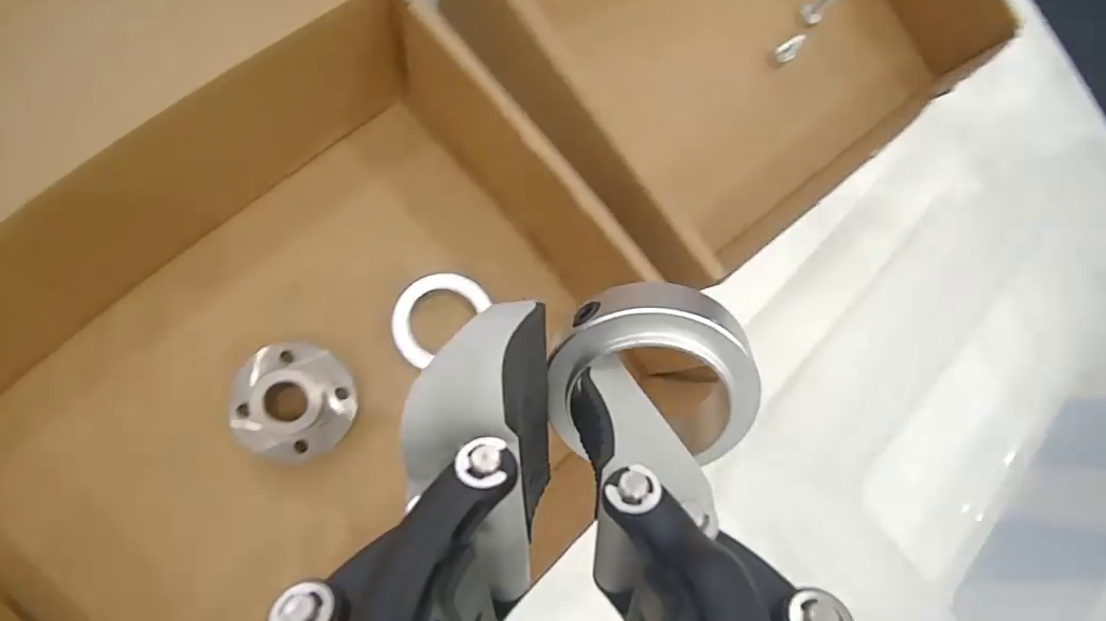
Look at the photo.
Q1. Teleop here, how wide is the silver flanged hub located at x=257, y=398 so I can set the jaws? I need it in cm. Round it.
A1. 6 centimeters.

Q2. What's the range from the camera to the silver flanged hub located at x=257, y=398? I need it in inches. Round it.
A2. 9 inches.

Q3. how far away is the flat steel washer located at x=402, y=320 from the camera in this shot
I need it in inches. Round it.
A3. 10 inches.

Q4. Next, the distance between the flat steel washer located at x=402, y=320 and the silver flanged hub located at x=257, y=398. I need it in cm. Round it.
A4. 7 centimeters.

